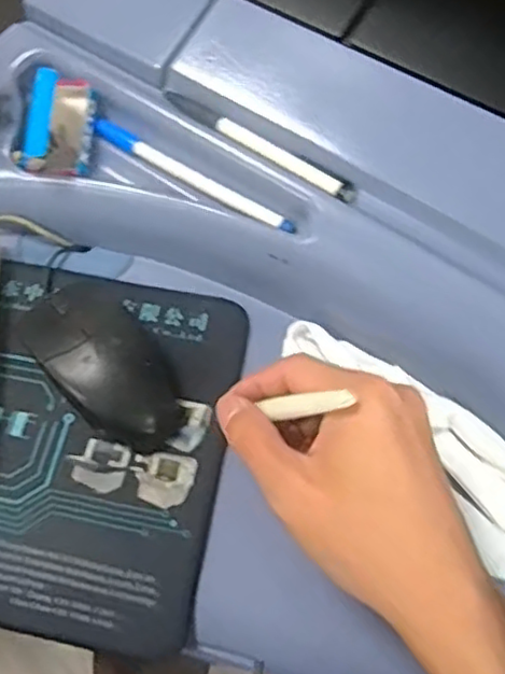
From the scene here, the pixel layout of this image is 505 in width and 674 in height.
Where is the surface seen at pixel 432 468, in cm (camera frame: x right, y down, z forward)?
(7.2, 5.2, 29.8)

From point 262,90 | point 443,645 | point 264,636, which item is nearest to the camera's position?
point 443,645

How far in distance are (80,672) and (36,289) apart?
340 mm

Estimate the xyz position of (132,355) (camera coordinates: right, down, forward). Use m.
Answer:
(-0.067, 0.010, 0.380)

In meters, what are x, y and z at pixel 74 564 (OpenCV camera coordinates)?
(-0.093, 0.116, 0.361)

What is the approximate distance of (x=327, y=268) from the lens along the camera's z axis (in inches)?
15.67

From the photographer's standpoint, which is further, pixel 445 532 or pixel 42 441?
pixel 42 441

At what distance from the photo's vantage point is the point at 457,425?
396mm

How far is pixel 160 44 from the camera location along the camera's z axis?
42.5cm

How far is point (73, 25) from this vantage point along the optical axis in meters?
0.440

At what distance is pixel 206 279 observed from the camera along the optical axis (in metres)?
0.441

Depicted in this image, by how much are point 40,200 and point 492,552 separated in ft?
1.098

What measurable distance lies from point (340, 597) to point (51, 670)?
0.981ft

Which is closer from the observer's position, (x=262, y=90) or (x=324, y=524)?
(x=324, y=524)

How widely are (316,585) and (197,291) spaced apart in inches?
7.14

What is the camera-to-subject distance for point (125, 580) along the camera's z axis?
359 millimetres

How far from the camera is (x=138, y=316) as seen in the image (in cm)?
42.5

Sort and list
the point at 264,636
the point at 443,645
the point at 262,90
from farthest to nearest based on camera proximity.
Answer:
the point at 262,90 → the point at 264,636 → the point at 443,645

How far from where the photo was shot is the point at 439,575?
28.2 centimetres

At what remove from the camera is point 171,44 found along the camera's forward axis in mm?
424

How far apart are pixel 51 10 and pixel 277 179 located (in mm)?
204

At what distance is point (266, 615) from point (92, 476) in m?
0.114
